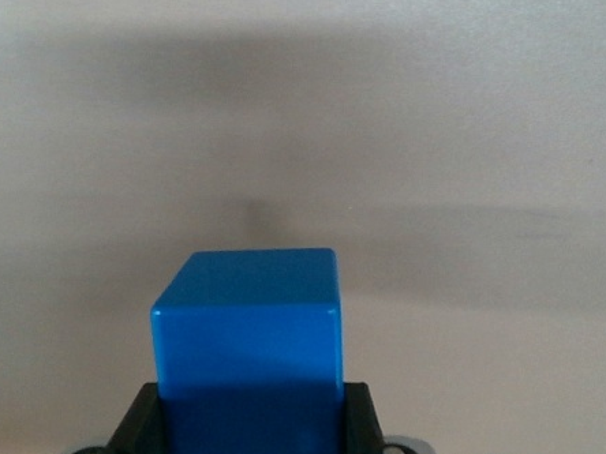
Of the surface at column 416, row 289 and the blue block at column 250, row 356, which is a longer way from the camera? surface at column 416, row 289
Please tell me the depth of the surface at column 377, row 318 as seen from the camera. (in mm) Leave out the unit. 279
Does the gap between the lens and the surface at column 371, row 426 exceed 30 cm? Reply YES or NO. NO
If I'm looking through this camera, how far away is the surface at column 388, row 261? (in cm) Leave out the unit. 26.6
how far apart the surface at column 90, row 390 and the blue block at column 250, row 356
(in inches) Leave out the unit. 8.8
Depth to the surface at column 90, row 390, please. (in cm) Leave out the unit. 32.1
